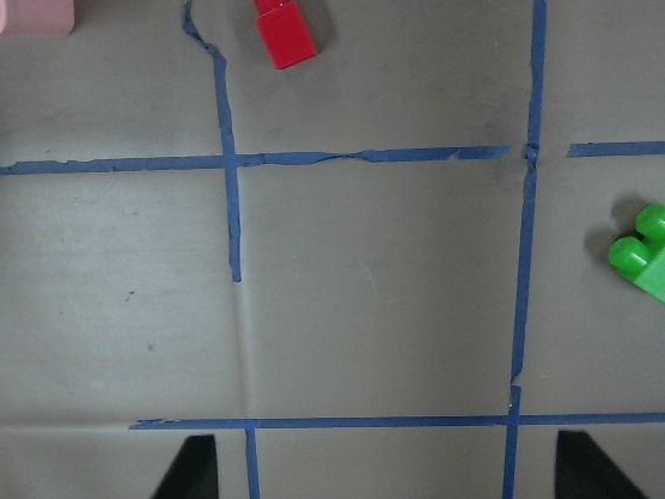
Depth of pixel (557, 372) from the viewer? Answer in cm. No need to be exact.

48 cm

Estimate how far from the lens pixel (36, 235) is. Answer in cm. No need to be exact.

47 cm

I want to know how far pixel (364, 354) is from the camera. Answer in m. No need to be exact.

0.49 m

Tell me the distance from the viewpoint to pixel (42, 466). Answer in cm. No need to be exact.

54 cm

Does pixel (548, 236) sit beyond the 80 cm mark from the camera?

no

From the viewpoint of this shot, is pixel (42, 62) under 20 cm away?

no

